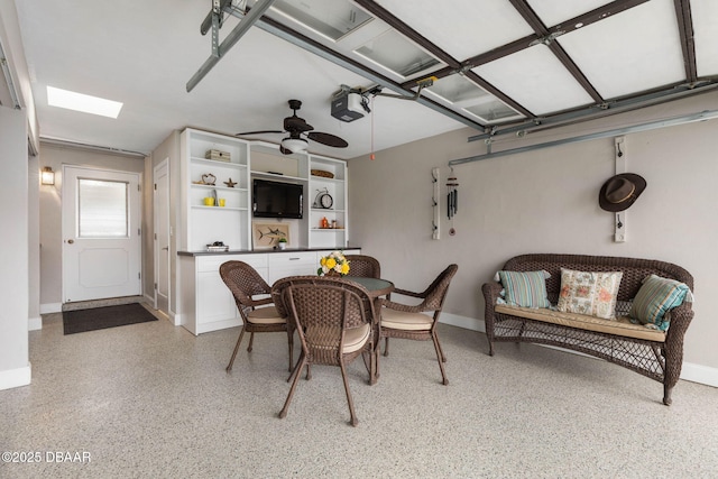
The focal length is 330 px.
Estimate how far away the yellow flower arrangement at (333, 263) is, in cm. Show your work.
Edges: (317, 268), (350, 268)
Physical span ≈ 30.0 cm
Span in the image = 350 − 317 = 33 px
Distance = focal length × physical span ÷ span in the image = 330 × 30.0 ÷ 33 = 300.0 cm
